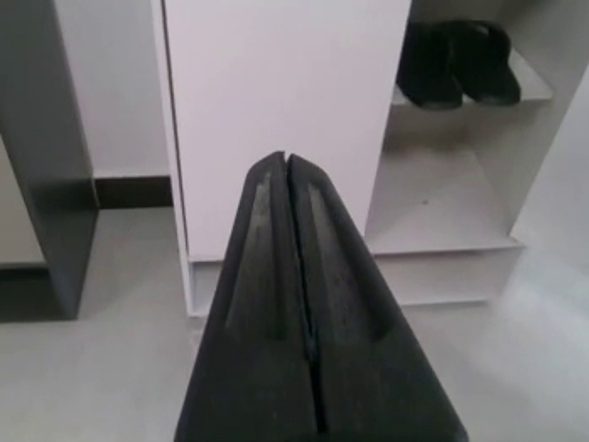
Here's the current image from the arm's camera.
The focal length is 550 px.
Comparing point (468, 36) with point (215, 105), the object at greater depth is point (468, 36).
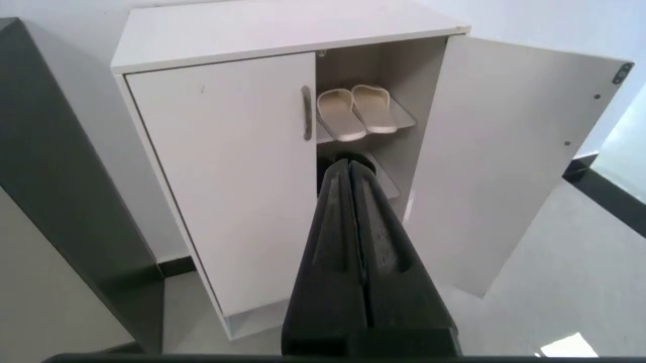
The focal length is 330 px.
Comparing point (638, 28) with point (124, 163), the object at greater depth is point (638, 28).
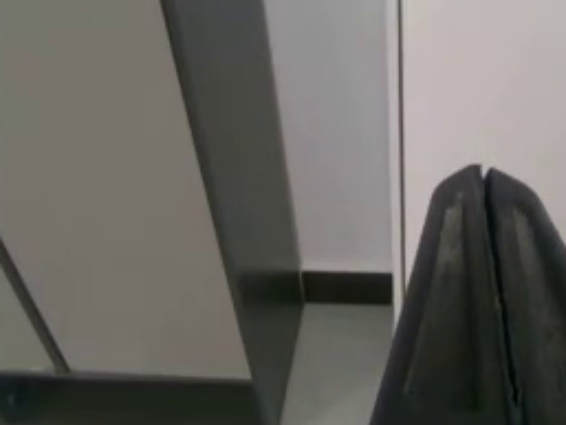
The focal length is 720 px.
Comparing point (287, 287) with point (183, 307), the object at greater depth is point (287, 287).
